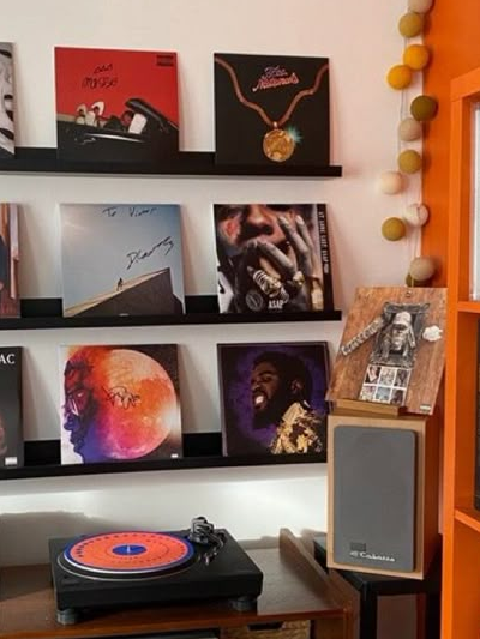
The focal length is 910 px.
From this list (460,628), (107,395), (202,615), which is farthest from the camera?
(107,395)

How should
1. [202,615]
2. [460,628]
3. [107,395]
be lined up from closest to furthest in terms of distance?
[460,628] → [202,615] → [107,395]

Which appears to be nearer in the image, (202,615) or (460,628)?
(460,628)

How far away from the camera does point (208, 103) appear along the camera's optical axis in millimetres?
2273

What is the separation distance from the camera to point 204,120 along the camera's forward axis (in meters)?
2.27

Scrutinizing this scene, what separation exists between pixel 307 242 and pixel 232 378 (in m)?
0.39

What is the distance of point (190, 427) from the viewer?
7.51 ft

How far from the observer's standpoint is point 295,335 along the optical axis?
236 centimetres

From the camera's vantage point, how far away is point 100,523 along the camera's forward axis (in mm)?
2247

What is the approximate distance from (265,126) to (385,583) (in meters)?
1.12

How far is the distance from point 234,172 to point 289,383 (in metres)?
0.55

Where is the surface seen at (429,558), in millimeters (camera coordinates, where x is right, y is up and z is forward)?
(434, -552, 2122)

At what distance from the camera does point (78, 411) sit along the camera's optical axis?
2.17 m

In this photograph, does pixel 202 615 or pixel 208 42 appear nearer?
pixel 202 615

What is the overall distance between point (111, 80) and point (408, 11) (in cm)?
79

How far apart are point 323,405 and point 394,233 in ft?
1.56

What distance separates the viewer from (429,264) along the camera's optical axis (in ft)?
7.54

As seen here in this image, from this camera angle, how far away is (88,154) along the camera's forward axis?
2166mm

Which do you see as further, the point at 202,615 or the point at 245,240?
the point at 245,240

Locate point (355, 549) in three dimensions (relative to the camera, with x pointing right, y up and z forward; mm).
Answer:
(252, -504, 1999)

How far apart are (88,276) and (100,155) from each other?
0.29 metres

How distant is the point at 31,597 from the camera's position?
1942 mm

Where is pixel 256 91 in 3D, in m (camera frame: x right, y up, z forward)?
(0.04, 0.56, 2.28)
